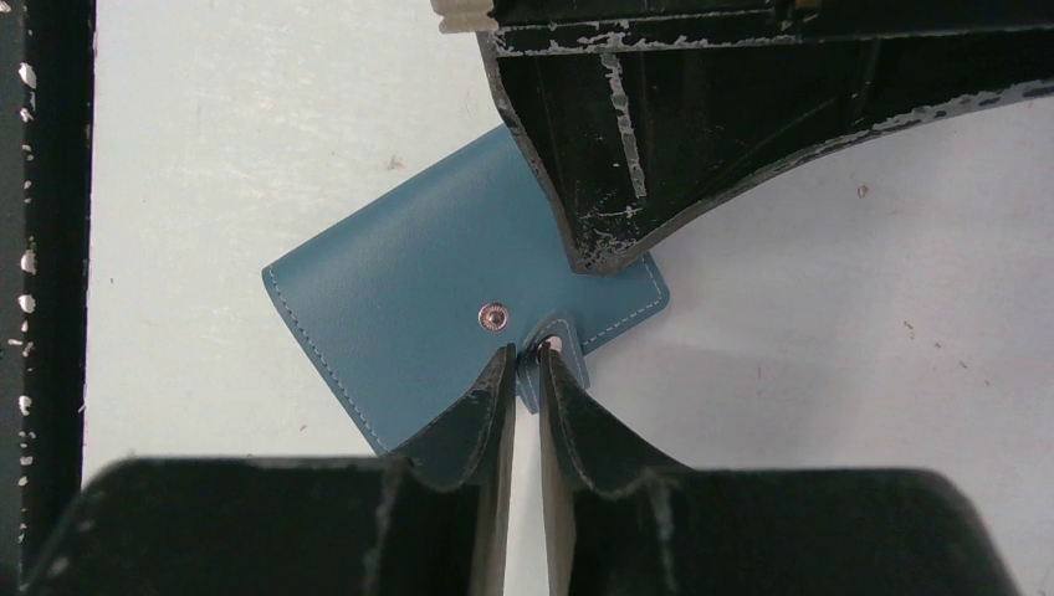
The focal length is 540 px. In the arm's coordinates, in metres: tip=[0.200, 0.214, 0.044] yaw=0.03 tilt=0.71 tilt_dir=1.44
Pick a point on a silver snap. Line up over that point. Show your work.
Silver snap: at (492, 313)
Where the gripper would land: (519, 343)
Gap right in the image ≈ -0.009 m
Gap up in the image ≈ 0.009 m
Image right, in the arm's axes = (cos(yaw), sin(yaw)) = (cos(0.03), sin(0.03)) = (1.000, 0.030)
Image up, in the arm's axes = (-sin(yaw), cos(yaw)) = (-0.030, 1.000)
Move = gap right × image right + gap up × image up = -0.009 × (1.000, 0.030) + 0.009 × (-0.030, 1.000) = (-0.009, 0.009) m
Target = tip + move = (0.200, 0.214) + (-0.009, 0.009) = (0.191, 0.223) m
Distance to move = √((-0.009)² + 0.009²) = 0.013 m
Already lined up (within 0.02 m)? 0.013 < 0.02, so yes
